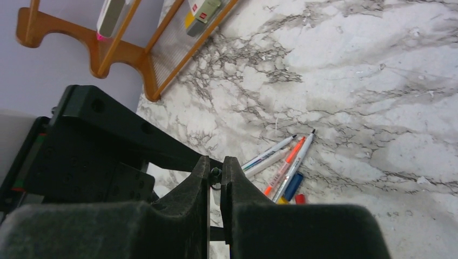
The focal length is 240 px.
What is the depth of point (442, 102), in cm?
23.4
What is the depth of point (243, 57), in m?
0.439
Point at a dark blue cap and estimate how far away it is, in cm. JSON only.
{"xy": [295, 183], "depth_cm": 33.2}
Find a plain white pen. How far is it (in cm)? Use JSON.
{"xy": [301, 154], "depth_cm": 33.1}
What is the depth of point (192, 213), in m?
0.061
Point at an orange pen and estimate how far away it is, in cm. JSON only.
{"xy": [288, 160], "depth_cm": 34.5}
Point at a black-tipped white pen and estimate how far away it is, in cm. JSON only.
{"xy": [278, 145], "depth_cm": 35.8}
